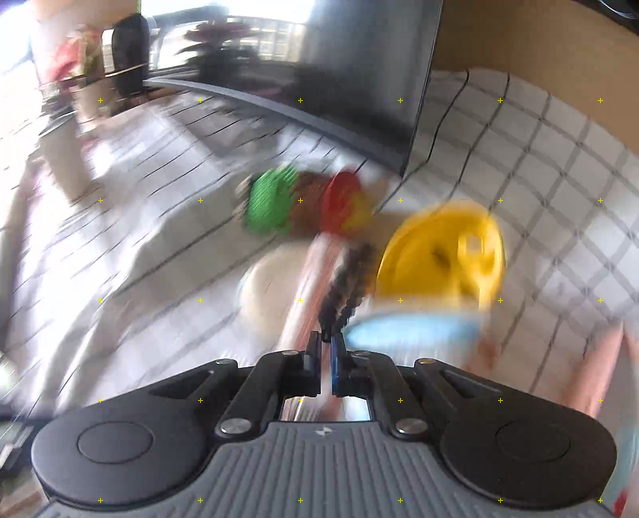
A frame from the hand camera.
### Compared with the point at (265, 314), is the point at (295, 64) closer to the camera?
No.

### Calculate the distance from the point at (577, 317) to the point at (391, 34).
Approx. 12.4 inches.

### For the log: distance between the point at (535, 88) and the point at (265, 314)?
Approx. 13.0 inches.

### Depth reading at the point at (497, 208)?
Approx. 9.6 inches.

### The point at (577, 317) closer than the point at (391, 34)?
No.

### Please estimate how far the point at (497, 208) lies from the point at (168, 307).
Approx. 12.5 inches.

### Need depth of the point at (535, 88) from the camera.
Approx. 7.8 inches.

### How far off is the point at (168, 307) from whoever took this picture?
Approx. 9.4 inches.

